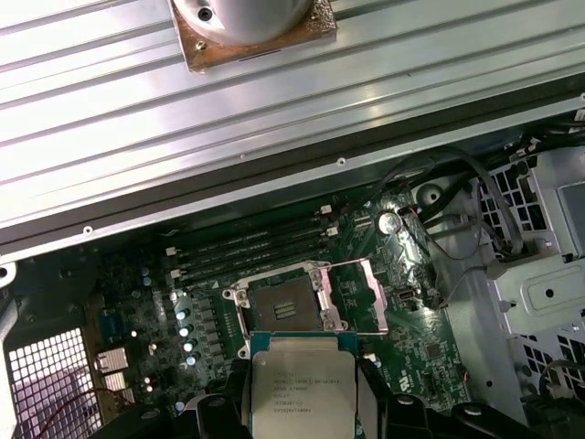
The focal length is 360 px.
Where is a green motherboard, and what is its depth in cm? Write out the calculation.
Position in the image: (167, 290)
Edge pixels: (128, 357), (436, 291)
Apparent size = √((436 − 128)² + (357 − 291)²) = 315 px
Physical size ≈ 28.2 cm
Distance = focal length × physical size ÷ apparent size = 360 × 28.2 ÷ 315 = 32.2 cm
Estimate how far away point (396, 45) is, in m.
0.373
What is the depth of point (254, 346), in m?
0.144
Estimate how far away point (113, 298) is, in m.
0.331
